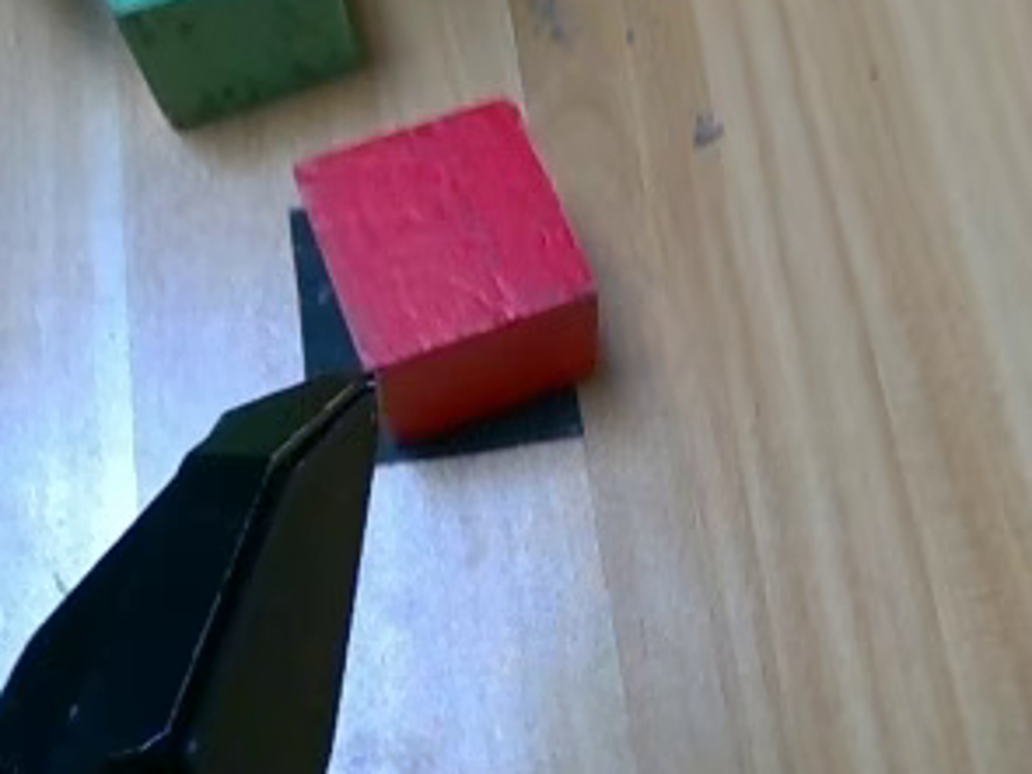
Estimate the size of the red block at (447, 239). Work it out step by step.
True size ≈ 5.2 cm
Edge pixels: (407, 126), (507, 406)
Size in pixels = √((507 − 407)² + (406 − 126)²) = 297 px
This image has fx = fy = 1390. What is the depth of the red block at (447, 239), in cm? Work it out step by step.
Depth = focal length × true size / size in pixels = 1390 × 5.2 / 297 = 24.3 cm
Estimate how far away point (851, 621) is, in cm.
24.5
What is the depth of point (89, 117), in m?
0.27
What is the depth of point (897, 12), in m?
0.29
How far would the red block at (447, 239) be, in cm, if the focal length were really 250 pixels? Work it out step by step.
Depth = focal length × true size / size in pixels = 250 × 5.2 / 297 = 4.4 cm
